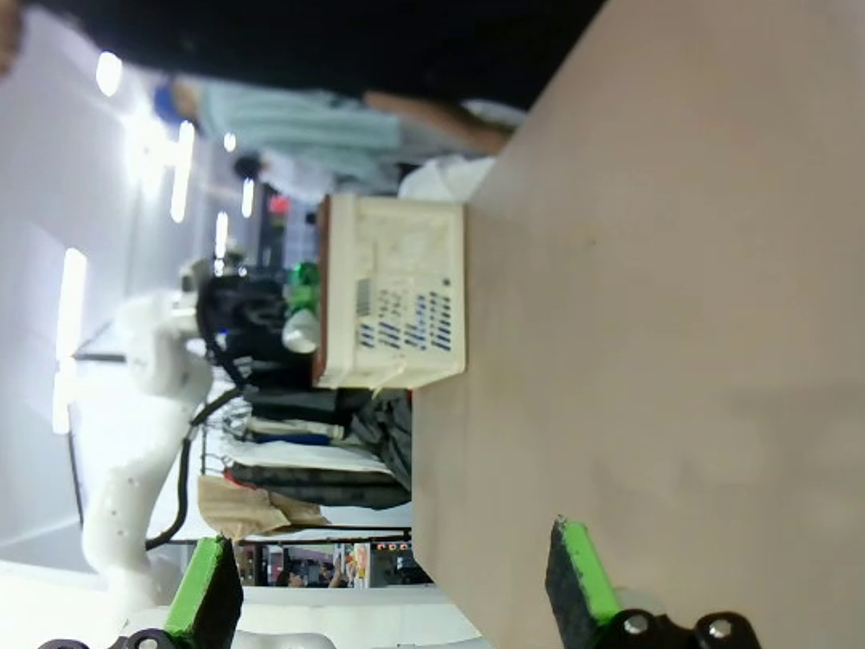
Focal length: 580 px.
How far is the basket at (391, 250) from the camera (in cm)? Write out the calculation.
Actual size ≈ 20.2 cm
Edge pixels: (323, 291), (464, 295)
Size in pixels = √((464 - 323)² + (295 - 291)²) = 141 px
Distance from the camera = focal length × actual size / size in pixels = 580 × 20.2 / 141 = 83.1 cm
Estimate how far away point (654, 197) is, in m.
0.36
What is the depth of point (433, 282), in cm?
82.5
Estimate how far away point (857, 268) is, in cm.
19.3
